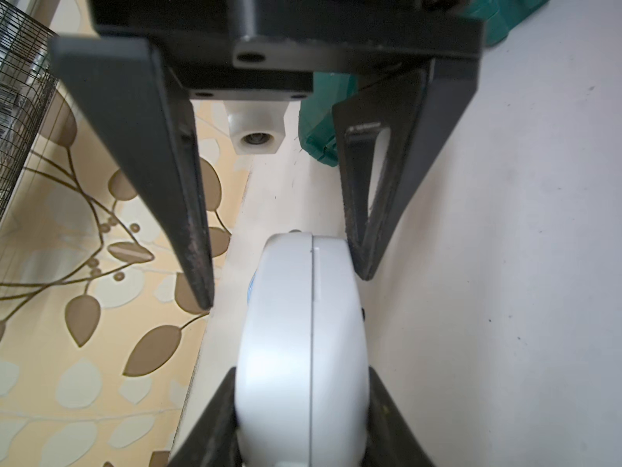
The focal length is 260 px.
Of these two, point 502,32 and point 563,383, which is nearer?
point 563,383

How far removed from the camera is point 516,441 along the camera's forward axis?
130 mm

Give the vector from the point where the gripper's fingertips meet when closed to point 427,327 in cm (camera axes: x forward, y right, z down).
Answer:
(8.4, 8.2, 0.9)

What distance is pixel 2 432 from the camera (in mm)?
395

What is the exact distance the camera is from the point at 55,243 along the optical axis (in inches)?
16.52

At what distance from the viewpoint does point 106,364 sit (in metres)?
0.464

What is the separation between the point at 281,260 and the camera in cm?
9.9

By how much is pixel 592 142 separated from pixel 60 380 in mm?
702

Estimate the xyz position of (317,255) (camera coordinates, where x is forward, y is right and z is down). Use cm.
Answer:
(10.4, 0.2, 0.8)

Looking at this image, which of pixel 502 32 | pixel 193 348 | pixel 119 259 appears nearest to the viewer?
pixel 502 32

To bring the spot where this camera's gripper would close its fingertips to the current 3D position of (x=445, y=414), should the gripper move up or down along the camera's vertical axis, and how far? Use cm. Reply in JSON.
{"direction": "down", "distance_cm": 5.0}

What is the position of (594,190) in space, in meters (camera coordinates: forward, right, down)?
(0.132, 0.138, -0.020)

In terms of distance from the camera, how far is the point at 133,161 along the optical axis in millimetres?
71

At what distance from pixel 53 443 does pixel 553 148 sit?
74.2cm

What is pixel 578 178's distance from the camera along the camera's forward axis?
0.138 m

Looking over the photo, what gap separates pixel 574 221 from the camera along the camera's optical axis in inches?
5.32

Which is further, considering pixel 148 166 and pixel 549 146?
pixel 549 146

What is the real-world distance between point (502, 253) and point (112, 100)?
190mm

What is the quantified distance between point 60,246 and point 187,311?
0.792 ft

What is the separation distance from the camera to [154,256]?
19.77 inches

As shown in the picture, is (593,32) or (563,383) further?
(593,32)

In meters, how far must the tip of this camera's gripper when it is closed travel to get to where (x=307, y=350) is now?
0.026

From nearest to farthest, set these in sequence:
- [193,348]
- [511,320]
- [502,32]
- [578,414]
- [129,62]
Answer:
[129,62] < [578,414] < [511,320] < [502,32] < [193,348]

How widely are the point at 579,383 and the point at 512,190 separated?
0.095 meters

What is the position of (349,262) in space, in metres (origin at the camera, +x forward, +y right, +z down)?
(0.104, 0.015, 0.011)

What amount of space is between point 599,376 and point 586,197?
0.077 meters

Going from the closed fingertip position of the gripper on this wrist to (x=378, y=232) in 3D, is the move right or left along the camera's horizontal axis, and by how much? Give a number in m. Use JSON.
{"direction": "right", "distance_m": 0.030}
